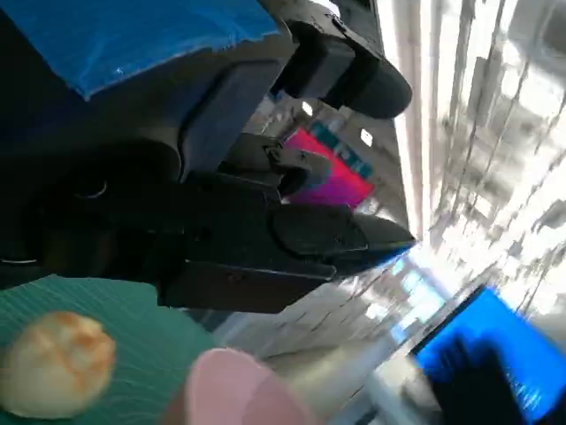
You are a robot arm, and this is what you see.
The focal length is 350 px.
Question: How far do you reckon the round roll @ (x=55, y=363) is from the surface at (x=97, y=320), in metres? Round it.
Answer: 0.13

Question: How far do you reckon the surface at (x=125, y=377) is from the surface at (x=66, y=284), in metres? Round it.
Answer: 0.12

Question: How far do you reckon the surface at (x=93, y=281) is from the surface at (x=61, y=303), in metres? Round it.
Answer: 0.07

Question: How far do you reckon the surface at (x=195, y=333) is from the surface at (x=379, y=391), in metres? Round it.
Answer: 0.74

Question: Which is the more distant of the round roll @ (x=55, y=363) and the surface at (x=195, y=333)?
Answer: surface at (x=195, y=333)

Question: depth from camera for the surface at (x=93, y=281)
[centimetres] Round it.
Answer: 40

